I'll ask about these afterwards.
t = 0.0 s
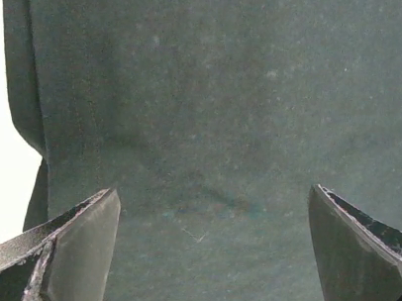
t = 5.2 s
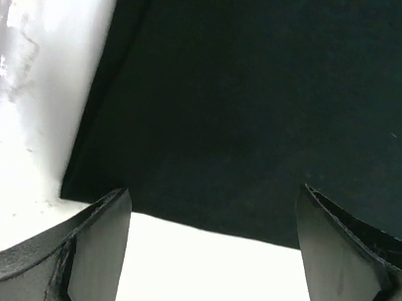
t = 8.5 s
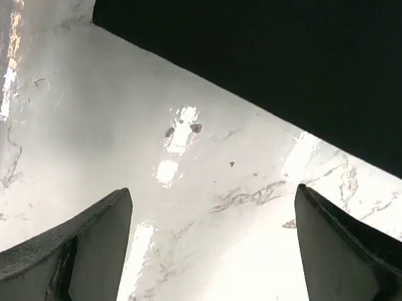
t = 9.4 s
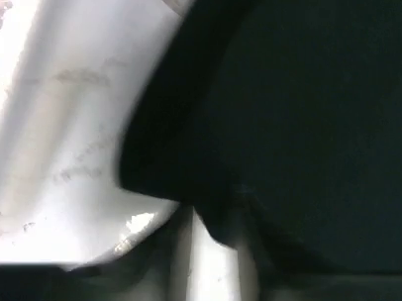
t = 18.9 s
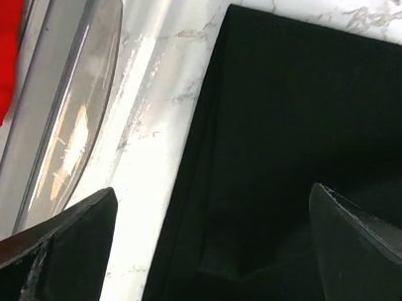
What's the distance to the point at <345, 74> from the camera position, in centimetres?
20.9
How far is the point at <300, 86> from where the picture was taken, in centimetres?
21.1
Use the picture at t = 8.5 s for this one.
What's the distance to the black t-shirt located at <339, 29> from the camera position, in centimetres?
16.5
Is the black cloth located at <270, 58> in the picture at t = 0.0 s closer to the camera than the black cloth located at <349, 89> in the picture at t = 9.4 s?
No
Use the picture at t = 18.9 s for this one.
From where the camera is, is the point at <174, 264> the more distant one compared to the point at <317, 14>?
Yes
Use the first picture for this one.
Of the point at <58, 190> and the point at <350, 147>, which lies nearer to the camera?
point at <58, 190>
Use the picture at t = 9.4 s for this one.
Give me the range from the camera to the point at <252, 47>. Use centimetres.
13.5
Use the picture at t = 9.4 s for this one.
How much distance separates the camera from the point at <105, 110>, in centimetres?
13.3
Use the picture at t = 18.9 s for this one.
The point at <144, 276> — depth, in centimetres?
24.0
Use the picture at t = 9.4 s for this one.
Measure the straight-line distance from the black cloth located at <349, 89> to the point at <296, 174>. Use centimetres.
4.0
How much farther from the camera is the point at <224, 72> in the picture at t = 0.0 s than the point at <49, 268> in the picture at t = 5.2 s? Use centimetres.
11.9
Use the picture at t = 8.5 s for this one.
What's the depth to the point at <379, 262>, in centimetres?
7.7
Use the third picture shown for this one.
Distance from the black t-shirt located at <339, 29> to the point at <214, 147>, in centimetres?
7.5
